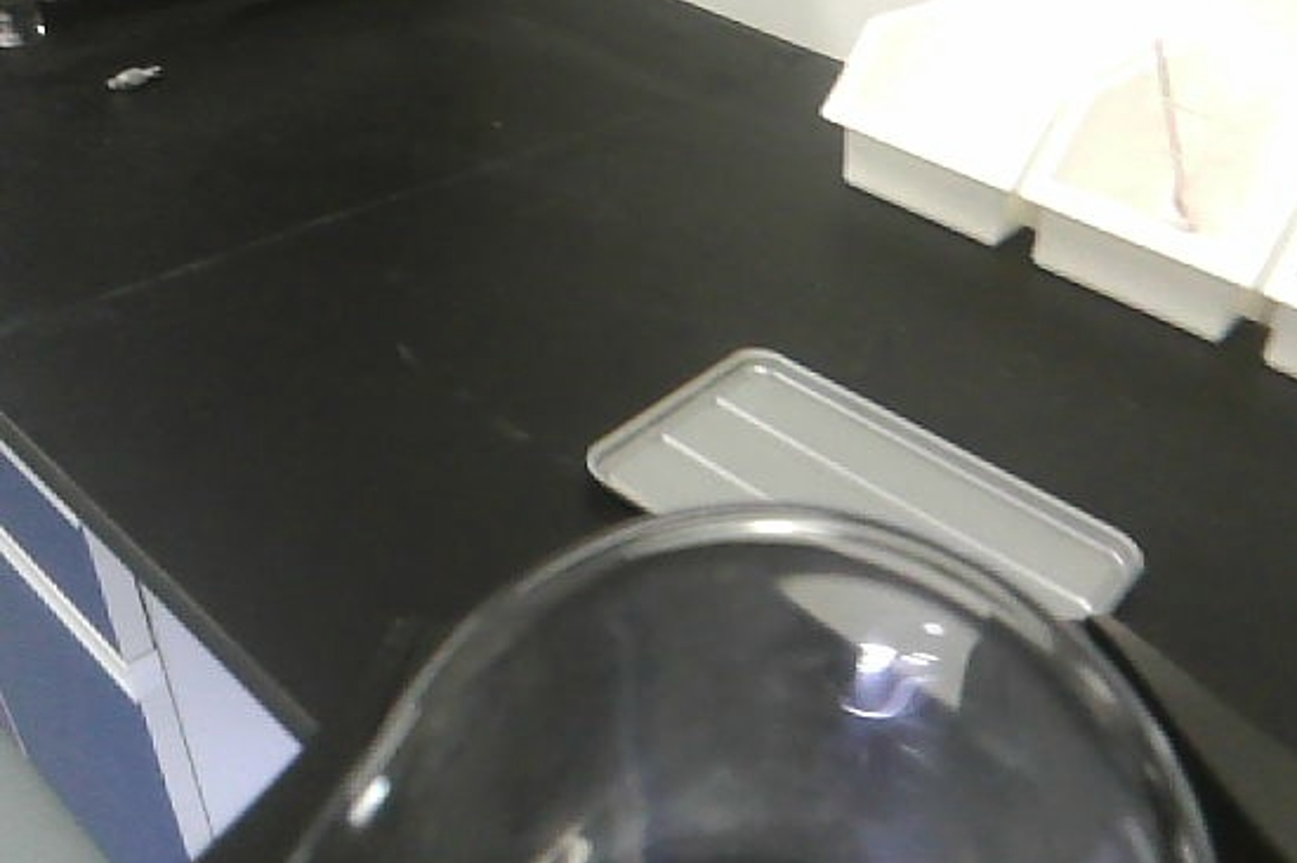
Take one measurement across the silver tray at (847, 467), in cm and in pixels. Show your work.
True size ≈ 24.7 cm
Edges: (642, 413), (1135, 543)
Size in pixels = √((1135 − 642)² + (543 − 413)²) = 510 px
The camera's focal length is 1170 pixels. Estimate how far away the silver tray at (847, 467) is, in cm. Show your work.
Depth = focal length × true size ÷ size in pixels = 1170 × 24.7 ÷ 510 = 56.7 cm
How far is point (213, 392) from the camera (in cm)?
59.1
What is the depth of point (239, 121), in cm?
84.4
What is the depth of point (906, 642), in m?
0.11
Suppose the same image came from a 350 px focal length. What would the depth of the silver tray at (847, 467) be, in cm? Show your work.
Depth = focal length × true size ÷ size in pixels = 350 × 24.7 ÷ 510 = 17.0 cm
